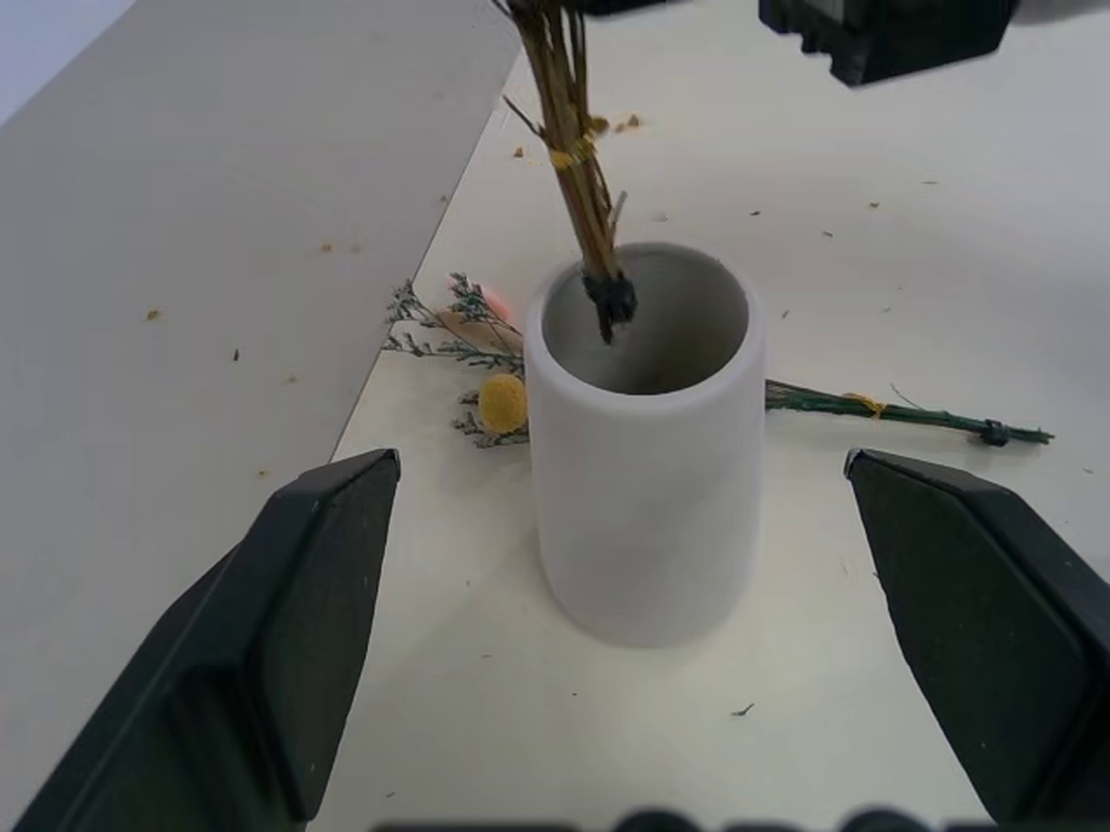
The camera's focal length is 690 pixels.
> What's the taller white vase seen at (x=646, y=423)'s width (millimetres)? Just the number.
64
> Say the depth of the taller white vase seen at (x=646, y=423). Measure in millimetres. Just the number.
159
